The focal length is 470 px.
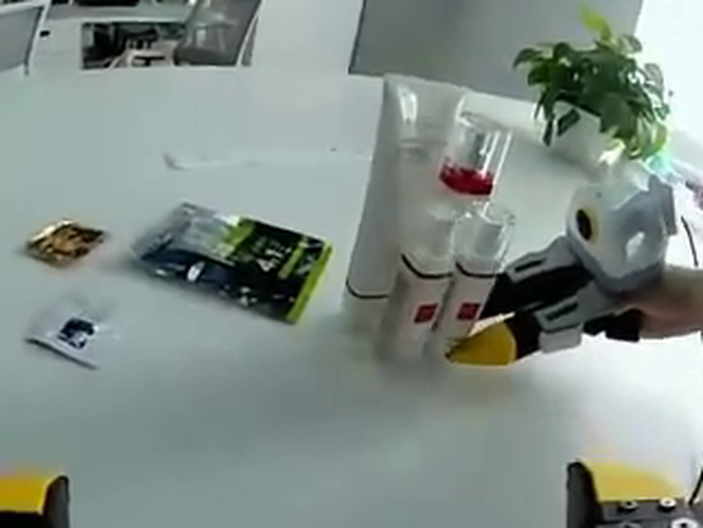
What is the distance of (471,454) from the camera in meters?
0.269

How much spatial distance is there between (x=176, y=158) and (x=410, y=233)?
368 millimetres

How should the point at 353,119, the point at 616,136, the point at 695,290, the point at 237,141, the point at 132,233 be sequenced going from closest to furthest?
the point at 695,290 < the point at 132,233 < the point at 237,141 < the point at 353,119 < the point at 616,136

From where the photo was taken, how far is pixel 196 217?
425 millimetres

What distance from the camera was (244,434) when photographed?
0.249m

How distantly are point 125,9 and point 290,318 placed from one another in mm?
2684

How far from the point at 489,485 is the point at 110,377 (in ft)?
0.799

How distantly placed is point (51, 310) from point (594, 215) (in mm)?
393

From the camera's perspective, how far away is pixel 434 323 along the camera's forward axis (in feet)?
1.019

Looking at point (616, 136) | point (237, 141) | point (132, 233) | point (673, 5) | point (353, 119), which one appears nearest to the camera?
point (132, 233)

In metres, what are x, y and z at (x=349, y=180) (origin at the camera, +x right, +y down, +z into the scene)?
(-0.002, -0.105, 0.578)

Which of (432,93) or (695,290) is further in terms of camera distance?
(695,290)

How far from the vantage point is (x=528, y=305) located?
0.343 meters

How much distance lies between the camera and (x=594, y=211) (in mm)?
291

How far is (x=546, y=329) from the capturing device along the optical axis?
11.91 inches

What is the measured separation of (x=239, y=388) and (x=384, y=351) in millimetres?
104

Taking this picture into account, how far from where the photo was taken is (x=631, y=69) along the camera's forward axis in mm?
830

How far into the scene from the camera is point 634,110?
32.68 inches

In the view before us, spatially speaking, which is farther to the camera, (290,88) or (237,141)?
(290,88)

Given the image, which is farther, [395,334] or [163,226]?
[163,226]

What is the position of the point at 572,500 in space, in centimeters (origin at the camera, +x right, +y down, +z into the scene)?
(5.8, 6.0, 9.8)

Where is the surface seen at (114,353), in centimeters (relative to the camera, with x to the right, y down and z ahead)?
(-15.4, 5.9, 27.1)

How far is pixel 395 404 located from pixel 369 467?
0.054 metres
